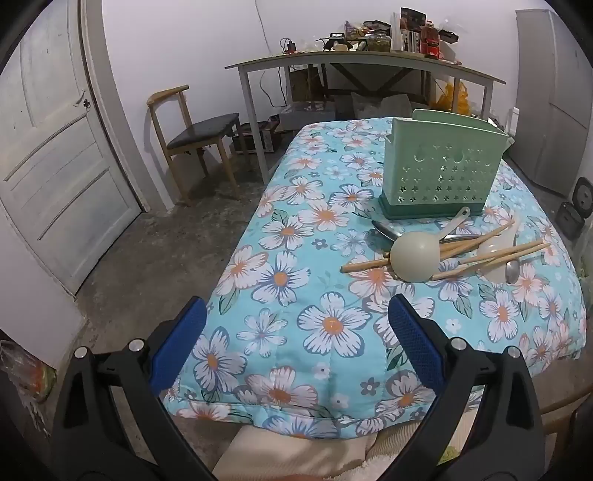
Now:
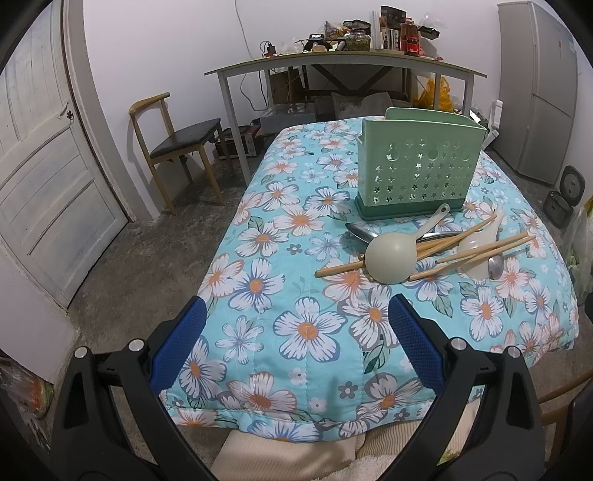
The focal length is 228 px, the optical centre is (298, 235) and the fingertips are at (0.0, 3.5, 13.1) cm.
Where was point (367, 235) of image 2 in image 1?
[392, 234]
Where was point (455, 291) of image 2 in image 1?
[474, 292]
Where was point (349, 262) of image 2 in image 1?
[374, 259]
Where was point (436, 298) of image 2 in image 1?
[457, 298]
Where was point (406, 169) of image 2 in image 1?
[431, 170]
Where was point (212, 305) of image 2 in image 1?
[233, 296]
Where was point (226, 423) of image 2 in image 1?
[240, 418]
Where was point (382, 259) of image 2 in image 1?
[407, 257]
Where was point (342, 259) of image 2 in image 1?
[367, 256]
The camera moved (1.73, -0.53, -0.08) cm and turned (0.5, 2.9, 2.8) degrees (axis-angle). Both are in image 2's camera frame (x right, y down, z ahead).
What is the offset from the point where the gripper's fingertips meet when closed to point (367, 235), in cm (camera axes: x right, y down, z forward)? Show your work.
In image 1: (392, 234)
Lens distortion: too large to triangulate
Depth ≈ 26.8 cm
Right of the camera ≈ 8.5 cm
Down from the camera ≈ 0.0 cm
From the fingertips = (right, down, depth) - fingertips = (8.5, 0.0, 26.8) - (0.0, 3.5, 13.1) = (8.5, -3.5, 13.7) cm
If I closed now, would that point be between the fingertips? no
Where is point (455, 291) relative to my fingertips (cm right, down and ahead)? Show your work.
In image 1: (474, 292)
Lens distortion: too large to triangulate
Depth ≈ 20.5 cm
Right of the camera ≈ 17.6 cm
Down from the camera ≈ 6.2 cm
From the fingertips = (right, down, depth) - fingertips = (17.6, 6.2, 20.5) - (0.0, 3.5, 13.1) = (17.6, 2.7, 7.4) cm
If I closed now, would that point be between the fingertips? no
